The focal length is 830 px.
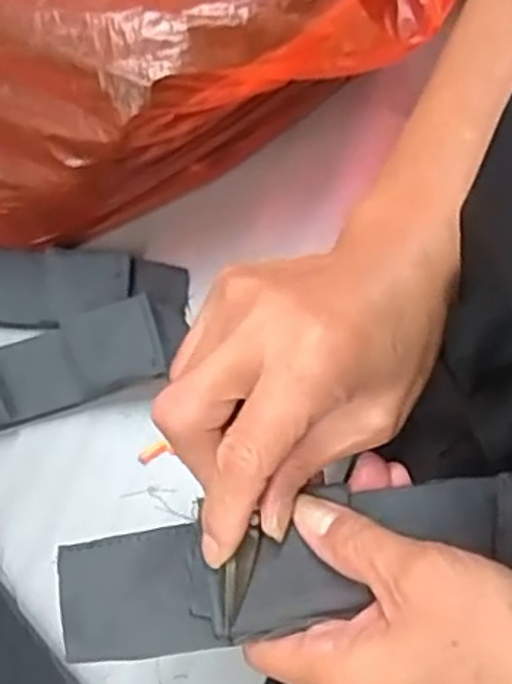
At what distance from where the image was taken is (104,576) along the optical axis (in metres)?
0.273

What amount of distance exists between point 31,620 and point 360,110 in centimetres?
37.5

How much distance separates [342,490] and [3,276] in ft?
0.976

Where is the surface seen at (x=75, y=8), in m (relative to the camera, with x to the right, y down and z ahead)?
(-0.083, -0.151, 0.399)

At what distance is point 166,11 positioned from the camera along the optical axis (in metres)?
0.401

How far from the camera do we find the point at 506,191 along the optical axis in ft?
0.787

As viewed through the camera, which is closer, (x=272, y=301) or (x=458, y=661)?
(x=458, y=661)

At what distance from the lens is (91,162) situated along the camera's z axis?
0.424 m

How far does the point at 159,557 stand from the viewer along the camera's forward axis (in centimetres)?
27.7

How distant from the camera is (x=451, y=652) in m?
0.230

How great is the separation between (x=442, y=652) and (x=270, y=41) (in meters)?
0.301

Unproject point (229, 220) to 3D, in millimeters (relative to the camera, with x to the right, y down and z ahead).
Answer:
(-17, -75, 543)

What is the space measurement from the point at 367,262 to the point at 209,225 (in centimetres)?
26.8

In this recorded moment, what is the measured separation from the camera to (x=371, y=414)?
0.266m

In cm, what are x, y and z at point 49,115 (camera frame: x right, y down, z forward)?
(-10.1, -10.8, 41.6)

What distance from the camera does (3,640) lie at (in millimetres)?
443

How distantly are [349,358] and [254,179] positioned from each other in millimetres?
325

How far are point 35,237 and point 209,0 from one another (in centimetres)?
17.0

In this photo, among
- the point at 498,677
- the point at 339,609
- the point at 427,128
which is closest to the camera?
the point at 498,677

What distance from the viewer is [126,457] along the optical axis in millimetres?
488

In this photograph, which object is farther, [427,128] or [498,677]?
[427,128]

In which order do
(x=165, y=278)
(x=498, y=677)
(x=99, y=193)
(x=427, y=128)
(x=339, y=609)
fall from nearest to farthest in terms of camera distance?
(x=498, y=677)
(x=339, y=609)
(x=427, y=128)
(x=99, y=193)
(x=165, y=278)
